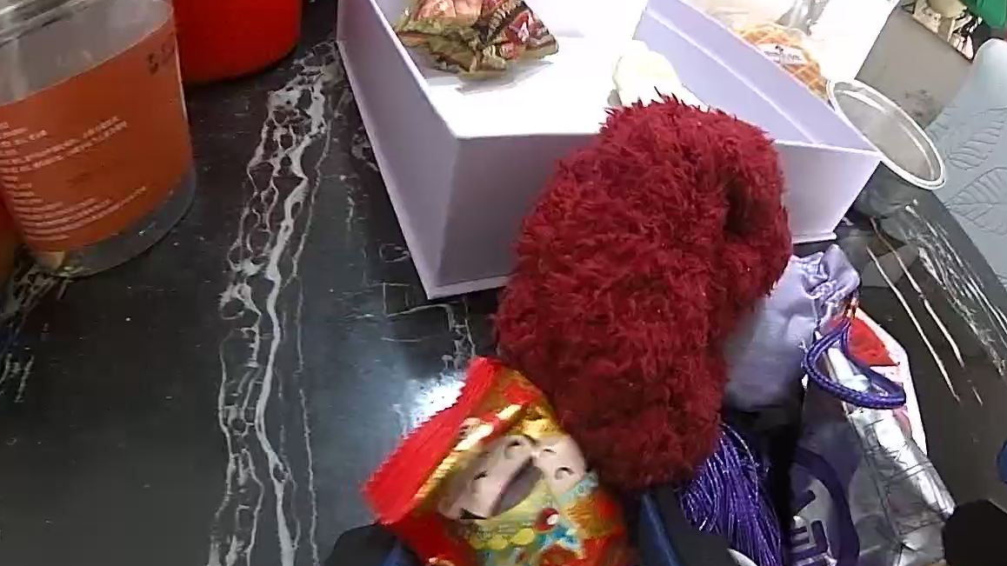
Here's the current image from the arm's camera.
Checking: how far is the red snack packet located at (x=487, y=492) from my camera right now? No need to be exact.
Answer:
Approx. 0.10 m.
Checking: how far is the fluffy dark red plush from my camera right now? No need to be exact.
Answer:
Approx. 0.10 m.
What's the fluffy dark red plush's width? No need to be exact.
Answer:
Approx. 0.06 m.
